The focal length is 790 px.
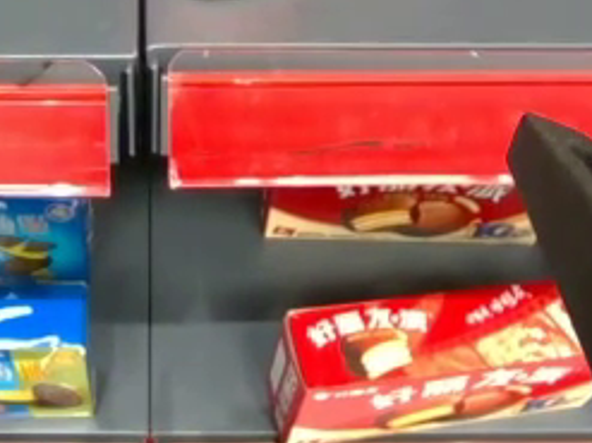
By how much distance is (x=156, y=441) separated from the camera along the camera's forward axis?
0.54 meters

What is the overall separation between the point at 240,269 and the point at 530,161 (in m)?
0.48

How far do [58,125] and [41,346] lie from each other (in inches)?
9.24

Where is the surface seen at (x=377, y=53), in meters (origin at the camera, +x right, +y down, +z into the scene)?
(0.025, -0.053, 0.249)

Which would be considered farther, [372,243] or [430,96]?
[372,243]

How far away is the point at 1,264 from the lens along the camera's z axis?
0.52m

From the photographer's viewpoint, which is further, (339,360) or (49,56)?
(339,360)

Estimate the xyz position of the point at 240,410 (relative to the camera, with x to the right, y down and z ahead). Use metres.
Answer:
(-0.039, 0.128, 0.546)

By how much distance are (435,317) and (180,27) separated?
0.31 metres

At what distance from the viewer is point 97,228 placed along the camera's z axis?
23.47 inches

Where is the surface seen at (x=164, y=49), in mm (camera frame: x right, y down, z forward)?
(-41, -54, 240)

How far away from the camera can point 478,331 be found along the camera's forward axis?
1.657 ft

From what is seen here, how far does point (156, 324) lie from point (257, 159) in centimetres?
33.8

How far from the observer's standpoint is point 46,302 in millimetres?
453

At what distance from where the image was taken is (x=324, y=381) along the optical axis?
47.9cm

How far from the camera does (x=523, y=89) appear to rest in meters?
0.25

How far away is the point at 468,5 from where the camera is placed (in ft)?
0.87

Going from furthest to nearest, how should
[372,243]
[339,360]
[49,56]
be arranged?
[372,243]
[339,360]
[49,56]

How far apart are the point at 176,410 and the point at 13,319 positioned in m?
0.14

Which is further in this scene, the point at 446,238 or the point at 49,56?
the point at 446,238

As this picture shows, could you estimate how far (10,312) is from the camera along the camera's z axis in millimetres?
447

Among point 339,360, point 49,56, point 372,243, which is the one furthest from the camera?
point 372,243

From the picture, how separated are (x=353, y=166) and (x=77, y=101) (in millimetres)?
91
